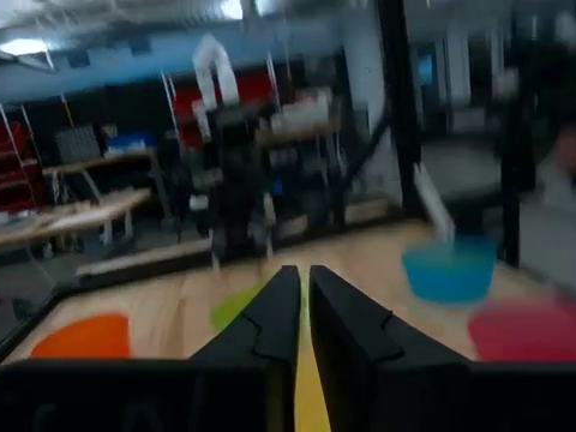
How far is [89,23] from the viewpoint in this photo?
392.3 cm

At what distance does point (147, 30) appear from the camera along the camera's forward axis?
13.303 feet

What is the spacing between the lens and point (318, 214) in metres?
0.816

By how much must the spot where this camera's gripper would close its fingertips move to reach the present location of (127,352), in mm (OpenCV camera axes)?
(-213, 155, 379)

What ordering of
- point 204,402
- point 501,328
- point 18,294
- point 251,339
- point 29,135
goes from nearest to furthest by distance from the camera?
point 204,402
point 251,339
point 501,328
point 18,294
point 29,135

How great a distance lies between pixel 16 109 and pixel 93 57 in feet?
3.066

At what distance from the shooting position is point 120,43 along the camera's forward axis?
4.034m

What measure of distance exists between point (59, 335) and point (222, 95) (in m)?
2.107

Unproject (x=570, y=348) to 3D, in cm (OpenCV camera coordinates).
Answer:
(26.2, 12.3, 36.5)

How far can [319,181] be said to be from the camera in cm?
285.4

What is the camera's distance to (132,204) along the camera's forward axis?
2.134m

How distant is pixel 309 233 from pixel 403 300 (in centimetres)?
31.6

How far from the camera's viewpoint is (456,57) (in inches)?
198.47

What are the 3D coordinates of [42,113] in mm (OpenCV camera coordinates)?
(-2433, -1016, 3745)

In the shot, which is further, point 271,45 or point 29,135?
point 271,45

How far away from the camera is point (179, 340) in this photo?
0.514 meters

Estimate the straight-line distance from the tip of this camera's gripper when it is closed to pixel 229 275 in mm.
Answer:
617

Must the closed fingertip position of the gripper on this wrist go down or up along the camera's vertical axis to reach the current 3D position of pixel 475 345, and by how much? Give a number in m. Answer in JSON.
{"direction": "down", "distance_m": 0.101}

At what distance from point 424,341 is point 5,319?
335.8 cm

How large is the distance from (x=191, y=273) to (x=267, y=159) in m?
0.288

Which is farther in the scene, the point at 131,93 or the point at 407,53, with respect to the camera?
the point at 131,93

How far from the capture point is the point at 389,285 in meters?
0.567

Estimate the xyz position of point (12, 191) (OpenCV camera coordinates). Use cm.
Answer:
(-261.3, -23.3, 356.6)

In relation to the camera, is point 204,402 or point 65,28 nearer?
point 204,402

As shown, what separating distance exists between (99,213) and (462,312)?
74.65 inches

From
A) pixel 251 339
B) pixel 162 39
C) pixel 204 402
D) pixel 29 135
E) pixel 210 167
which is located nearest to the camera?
pixel 204 402

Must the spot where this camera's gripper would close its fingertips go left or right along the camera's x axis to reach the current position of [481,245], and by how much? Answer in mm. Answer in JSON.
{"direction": "right", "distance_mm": 258}
